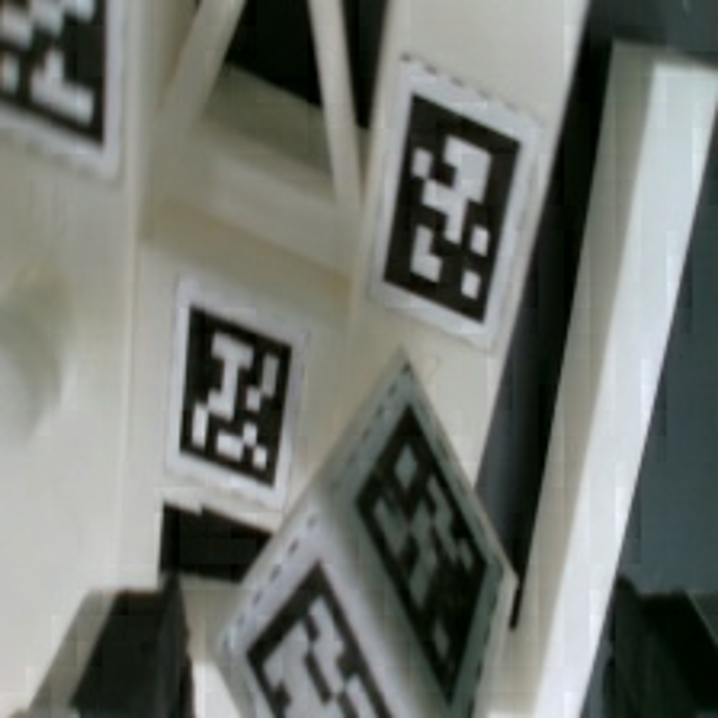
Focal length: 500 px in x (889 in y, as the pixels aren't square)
Operator: If something is placed just left of the square tag seen at (x=238, y=373) in the picture, is it on the side of the square tag seen at (x=238, y=373) that faces the narrow white bar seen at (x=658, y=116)?
(A) yes
(B) no
Robot: B
Operator: Would an on-camera flash light the block seen at (x=386, y=588) less strongly than the narrow white bar?
(A) no
(B) yes
Robot: A
Operator: A crop window starts centred on the image; to bring it closer to the narrow white bar, should it slide right or left?
(A) left
(B) right
Robot: B
Operator: To stop the block seen at (x=386, y=588) from being pushed sideways into the square tag seen at (x=238, y=373), which side of the block seen at (x=386, y=588) should a stopper go on, left or right, as the camera sees it?
(A) left
(B) right
Robot: A
Operator: Taking the top-left corner as the origin, which would have the maximum y pixel coordinate, the block seen at (x=386, y=588) or the narrow white bar?
(A) the block
(B) the narrow white bar
Robot: A
